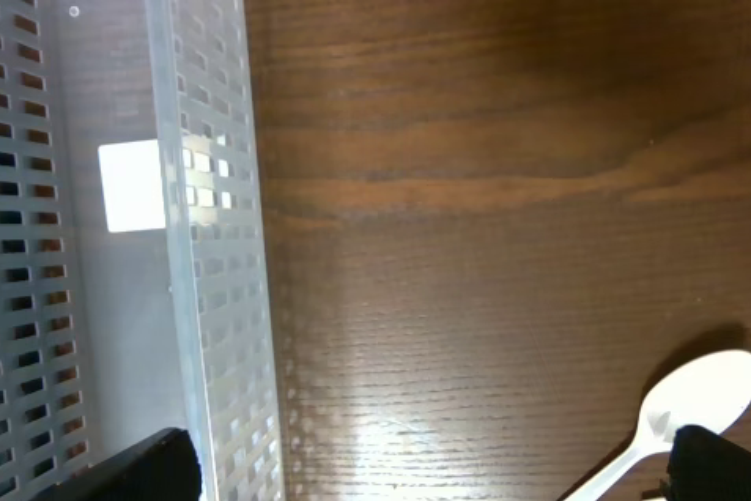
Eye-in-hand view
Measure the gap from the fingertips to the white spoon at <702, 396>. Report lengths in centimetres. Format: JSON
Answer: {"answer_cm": 19.7}
